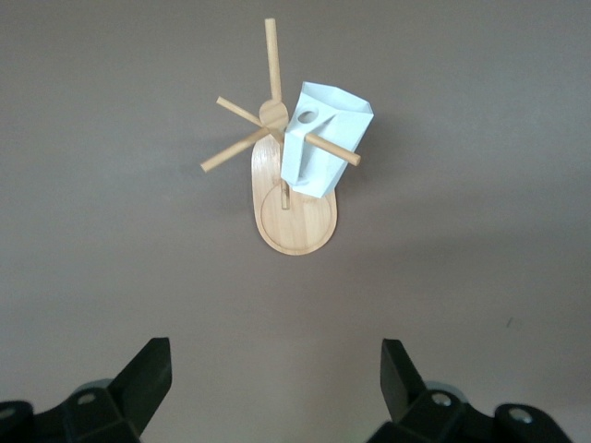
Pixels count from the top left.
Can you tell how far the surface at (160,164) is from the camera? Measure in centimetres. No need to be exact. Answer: 61 centimetres.
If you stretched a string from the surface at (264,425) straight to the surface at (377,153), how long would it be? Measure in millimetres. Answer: 540 millimetres.
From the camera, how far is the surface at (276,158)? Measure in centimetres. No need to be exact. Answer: 59 centimetres.
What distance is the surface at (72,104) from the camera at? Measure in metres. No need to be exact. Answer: 0.60 metres.
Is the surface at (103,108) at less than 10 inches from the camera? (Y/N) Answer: N.
